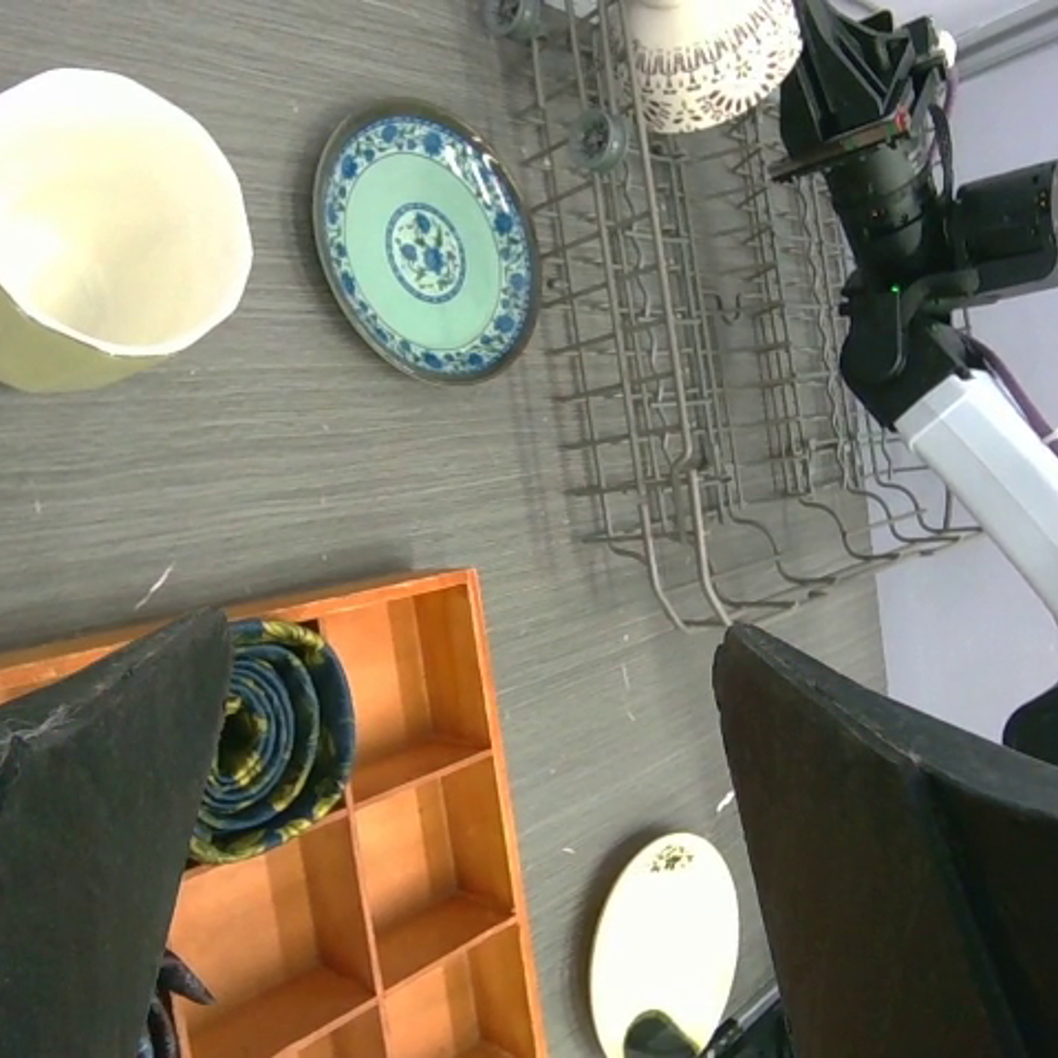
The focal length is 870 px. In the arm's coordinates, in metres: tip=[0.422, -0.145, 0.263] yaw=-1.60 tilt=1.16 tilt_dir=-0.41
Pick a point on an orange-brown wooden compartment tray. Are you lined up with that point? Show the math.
Orange-brown wooden compartment tray: at (435, 948)
Going straight down, the gripper lands at: (58, 638)
Error right in the picture ≈ 0.165 m
Error up in the picture ≈ -0.140 m
Picture right, in the arm's axes = (cos(yaw), sin(yaw)) = (cos(-1.60), sin(-1.60)) = (-0.029, -1.000)
Picture up, in the arm's axes = (-sin(yaw), cos(yaw)) = (1.000, -0.029)
Move = error right · picture right + error up · picture up = 0.165 · (-0.029, -1.000) + (-0.140) · (1.000, -0.029) = (-0.145, -0.161) m
Target = tip + move = (0.422, -0.145) + (-0.145, -0.161) = (0.277, -0.306) m
Distance to move = √((-0.145)² + (-0.161)²) = 0.217 m
Lined up (within 0.02 m)? 0.217 ≥ 0.02, so no
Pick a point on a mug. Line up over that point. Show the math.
Mug: at (82, 243)
Going straight down, the gripper lands at: (58, 638)
Error right in the picture ≈ -0.014 m (as if seen from straight overhead; perspective puts the point's pixel right of the landing spot)
Error up in the picture ≈ 0.145 m
Picture right, in the arm's axes = (cos(yaw), sin(yaw)) = (cos(-1.60), sin(-1.60)) = (-0.029, -1.000)
Picture up, in the arm's axes = (-sin(yaw), cos(yaw)) = (1.000, -0.029)
Move = error right · picture right + error up · picture up = -0.014 · (-0.029, -1.000) + 0.145 · (1.000, -0.029) = (0.145, 0.010) m
Target = tip + move = (0.422, -0.145) + (0.145, 0.010) = (0.567, -0.135) m
Distance to move = √(0.145² + 0.010²) = 0.145 m
Lined up before moving (within 0.02 m)? 0.145 ≥ 0.02, so no
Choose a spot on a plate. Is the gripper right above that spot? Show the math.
Plate: at (426, 243)
Going straight down, the gripper lands at: (58, 638)
Error right in the picture ≈ 0.167 m
Error up in the picture ≈ 0.217 m
Picture right, in the arm's axes = (cos(yaw), sin(yaw)) = (cos(-1.60), sin(-1.60)) = (-0.029, -1.000)
Picture up, in the arm's axes = (-sin(yaw), cos(yaw)) = (1.000, -0.029)
Move = error right · picture right + error up · picture up = 0.167 · (-0.029, -1.000) + 0.217 · (1.000, -0.029) = (0.212, -0.173) m
Target = tip + move = (0.422, -0.145) + (0.212, -0.173) = (0.634, -0.318) m
Distance to move = √(0.212² + (-0.173)²) = 0.274 m
Lined up (within 0.02 m)? 0.274 ≥ 0.02, so no
